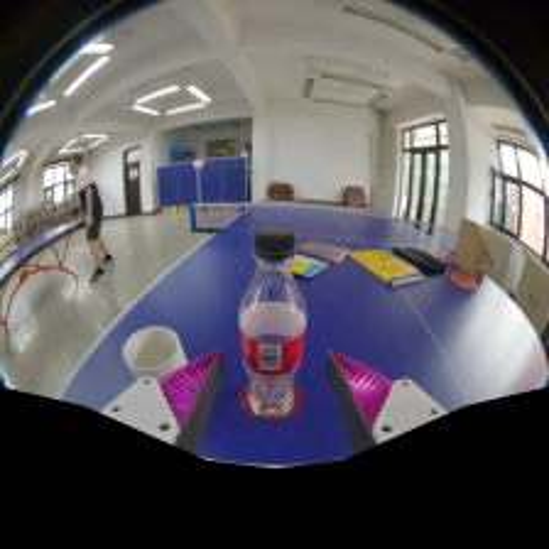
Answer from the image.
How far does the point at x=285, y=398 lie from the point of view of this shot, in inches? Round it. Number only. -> 9
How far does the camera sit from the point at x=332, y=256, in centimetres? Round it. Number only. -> 80
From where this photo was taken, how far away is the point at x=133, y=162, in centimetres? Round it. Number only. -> 560
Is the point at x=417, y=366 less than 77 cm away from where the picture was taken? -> Yes
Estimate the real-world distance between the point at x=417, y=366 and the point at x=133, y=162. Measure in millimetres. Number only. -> 8577
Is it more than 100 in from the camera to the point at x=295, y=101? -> Yes
